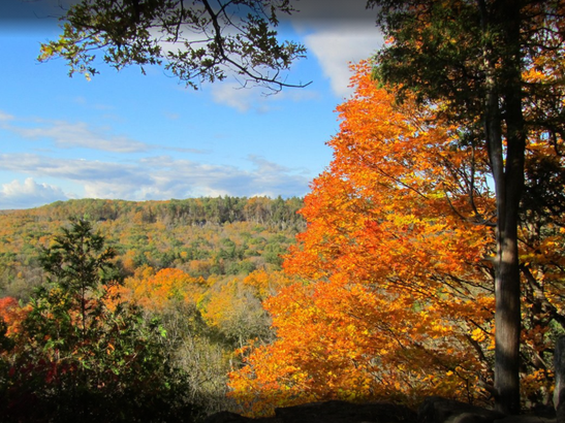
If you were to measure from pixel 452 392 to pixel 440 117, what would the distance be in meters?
4.17

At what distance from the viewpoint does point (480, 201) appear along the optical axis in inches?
262

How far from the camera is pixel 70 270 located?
5464 millimetres

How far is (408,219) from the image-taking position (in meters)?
6.79

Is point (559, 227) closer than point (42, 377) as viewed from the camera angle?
No

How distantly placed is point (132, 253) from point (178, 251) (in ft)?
25.5

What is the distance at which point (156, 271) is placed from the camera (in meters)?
47.0

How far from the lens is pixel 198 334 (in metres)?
26.2

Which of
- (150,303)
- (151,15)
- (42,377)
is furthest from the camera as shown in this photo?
(150,303)

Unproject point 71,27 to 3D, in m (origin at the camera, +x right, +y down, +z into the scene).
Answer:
(-1.38, -1.21, 2.74)

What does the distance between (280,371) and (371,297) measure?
2546mm

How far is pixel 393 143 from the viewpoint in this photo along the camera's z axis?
23.1 feet

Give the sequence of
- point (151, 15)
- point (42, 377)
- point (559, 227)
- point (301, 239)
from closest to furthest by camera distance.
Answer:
point (151, 15) < point (42, 377) < point (559, 227) < point (301, 239)

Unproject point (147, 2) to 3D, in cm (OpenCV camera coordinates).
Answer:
(-84, -129, 260)

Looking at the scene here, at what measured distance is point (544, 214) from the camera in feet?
19.2

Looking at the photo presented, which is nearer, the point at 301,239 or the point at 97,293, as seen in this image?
the point at 97,293

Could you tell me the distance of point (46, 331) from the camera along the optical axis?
16.7 ft

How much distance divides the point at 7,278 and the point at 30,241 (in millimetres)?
4183

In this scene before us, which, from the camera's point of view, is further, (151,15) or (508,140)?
(508,140)

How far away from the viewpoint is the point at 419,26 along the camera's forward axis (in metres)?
5.46

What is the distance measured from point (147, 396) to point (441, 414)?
3463 mm

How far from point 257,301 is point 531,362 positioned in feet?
82.5

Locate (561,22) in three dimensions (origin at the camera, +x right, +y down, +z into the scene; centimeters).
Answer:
(339, -231, 528)
